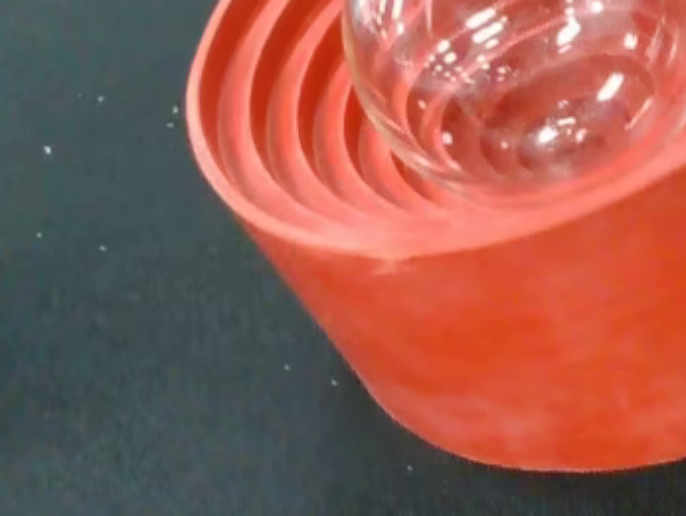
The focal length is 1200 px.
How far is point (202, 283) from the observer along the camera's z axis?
0.22 m

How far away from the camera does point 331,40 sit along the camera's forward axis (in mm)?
182

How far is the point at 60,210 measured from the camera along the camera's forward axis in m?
0.25

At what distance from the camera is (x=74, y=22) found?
0.30 meters

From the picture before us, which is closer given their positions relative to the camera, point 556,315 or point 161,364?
point 556,315

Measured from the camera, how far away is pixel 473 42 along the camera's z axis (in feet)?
0.50

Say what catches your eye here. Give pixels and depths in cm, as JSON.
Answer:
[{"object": "stand", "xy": [619, 299], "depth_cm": 13.3}]

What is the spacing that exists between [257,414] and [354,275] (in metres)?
0.06

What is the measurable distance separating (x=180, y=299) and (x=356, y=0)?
7.9 cm

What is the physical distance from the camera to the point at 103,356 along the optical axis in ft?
0.72

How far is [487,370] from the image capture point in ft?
0.48

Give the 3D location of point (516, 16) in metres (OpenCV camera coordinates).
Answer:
(0.022, -0.030, 0.151)

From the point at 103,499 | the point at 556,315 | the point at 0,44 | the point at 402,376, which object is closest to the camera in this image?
the point at 556,315

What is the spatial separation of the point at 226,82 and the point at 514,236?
0.06m

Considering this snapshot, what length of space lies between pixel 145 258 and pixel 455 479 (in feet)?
0.28

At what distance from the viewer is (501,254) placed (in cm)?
12.8

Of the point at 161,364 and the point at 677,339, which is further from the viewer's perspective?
the point at 161,364

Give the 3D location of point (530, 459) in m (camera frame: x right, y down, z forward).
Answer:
(0.026, 0.028, 0.162)
